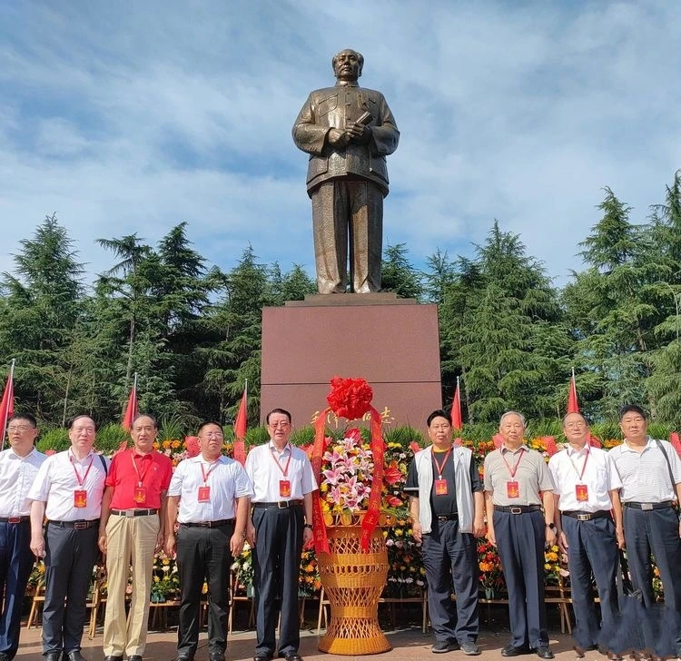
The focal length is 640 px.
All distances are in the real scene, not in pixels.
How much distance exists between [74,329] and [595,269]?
18996 mm

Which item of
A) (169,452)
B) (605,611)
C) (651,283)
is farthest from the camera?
(651,283)

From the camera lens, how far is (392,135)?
6766mm

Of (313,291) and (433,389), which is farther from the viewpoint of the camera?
(313,291)

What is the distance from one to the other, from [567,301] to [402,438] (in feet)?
69.7

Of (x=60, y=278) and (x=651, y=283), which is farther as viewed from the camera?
(x=60, y=278)

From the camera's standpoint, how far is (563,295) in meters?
24.9

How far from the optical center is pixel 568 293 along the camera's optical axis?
24.8 metres

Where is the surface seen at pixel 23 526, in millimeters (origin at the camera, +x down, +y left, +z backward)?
(1195, 1938, -3922)

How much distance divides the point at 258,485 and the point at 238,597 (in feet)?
4.40

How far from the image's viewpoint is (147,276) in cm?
2328

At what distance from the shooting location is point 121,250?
24688mm

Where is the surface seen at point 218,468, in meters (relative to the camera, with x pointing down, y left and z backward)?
(0.85, 0.75, -3.95)

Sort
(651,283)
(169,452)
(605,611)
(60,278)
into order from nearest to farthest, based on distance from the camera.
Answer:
(605,611) < (169,452) < (651,283) < (60,278)

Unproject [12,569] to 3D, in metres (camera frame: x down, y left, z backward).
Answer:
(1.44, 1.98, -3.87)

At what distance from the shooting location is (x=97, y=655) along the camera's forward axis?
13.5 ft

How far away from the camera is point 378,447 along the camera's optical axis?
423 centimetres

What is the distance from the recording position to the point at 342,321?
6.09 meters

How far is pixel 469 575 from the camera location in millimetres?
4059

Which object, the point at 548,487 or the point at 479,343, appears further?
the point at 479,343

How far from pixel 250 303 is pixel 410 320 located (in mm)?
19999

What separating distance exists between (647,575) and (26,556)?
378cm

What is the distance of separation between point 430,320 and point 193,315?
19.4m
